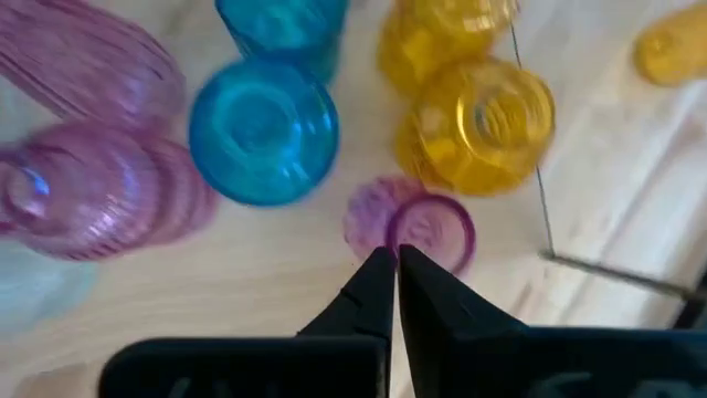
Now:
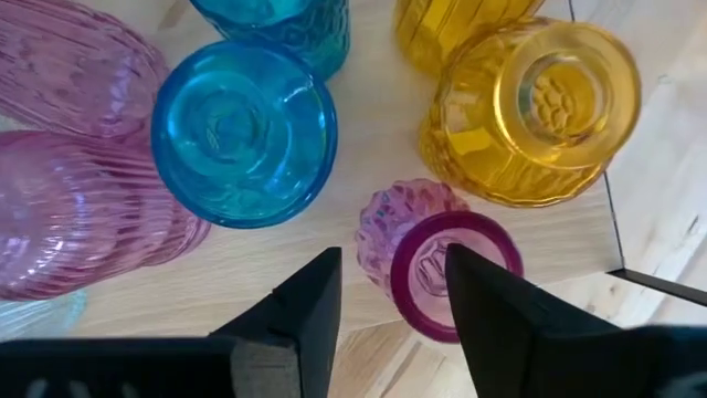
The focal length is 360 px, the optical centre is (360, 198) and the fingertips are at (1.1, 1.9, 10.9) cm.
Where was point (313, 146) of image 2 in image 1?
[320, 144]
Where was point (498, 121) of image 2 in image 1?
[461, 132]
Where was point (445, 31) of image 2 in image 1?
[420, 59]
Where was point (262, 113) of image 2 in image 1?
[288, 117]
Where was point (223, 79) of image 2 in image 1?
[261, 90]
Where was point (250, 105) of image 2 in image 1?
[280, 111]
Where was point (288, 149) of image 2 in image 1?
[303, 146]
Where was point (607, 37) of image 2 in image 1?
[535, 76]
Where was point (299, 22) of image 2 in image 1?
[314, 47]
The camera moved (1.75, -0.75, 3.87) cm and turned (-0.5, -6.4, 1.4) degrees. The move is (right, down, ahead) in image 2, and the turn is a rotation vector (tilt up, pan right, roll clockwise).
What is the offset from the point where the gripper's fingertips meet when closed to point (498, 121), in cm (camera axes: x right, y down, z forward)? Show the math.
In image 1: (461, 132)
Lens distortion: small
With the camera's turn undone = (461, 132) rotated by (0.5, 6.4, -1.4) degrees = (504, 123)
Parallax in x = 504 - 498 = 6 px, too small to triangulate
Depth by eye ≈ 11.3 cm
Right of the camera = (x - centre x) × depth / focal length = (498 - 360) × 11.3 / 360 = 4.3 cm
Down from the camera = (y - centre y) × depth / focal length = (121 - 198) × 11.3 / 360 = -2.4 cm
Offset = (right, down, depth) - fingertips = (4.3, -2.4, 11.3) - (1.1, 1.9, 10.9) = (3.2, -4.3, 0.4) cm
Is that point where the fingertips would close? no
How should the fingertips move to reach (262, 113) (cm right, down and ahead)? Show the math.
In image 1: (288, 117)
Lens distortion: small
With the camera's turn undone = (288, 117) rotated by (0.5, 6.4, -1.4) degrees = (327, 116)
Parallax in x = 327 - 262 = 65 px
Pixels from centre = 327 - 360 = -33 px
Depth = (focal length × move right - pixels from centre × move ahead) / parallax = (360 × 1.75 - (-33) × 3.87) / 65 = (630 - (-127.71)) / 65 = 757.71 / 65 = 11.7 cm
Right of the camera = (x - centre x) × depth / focal length = (262 - 360) × 11.7 / 360 = -3.2 cm
Down from the camera = (y - centre y) × depth / focal length = (113 - 198) × 11.7 / 360 = -2.8 cm
Offset = (right, down, depth) - fingertips = (-3.2, -2.8, 11.7) - (1.1, 1.9, 10.9) = (-4.3, -4.7, 0.8) cm
Is that point where the fingertips would close? no
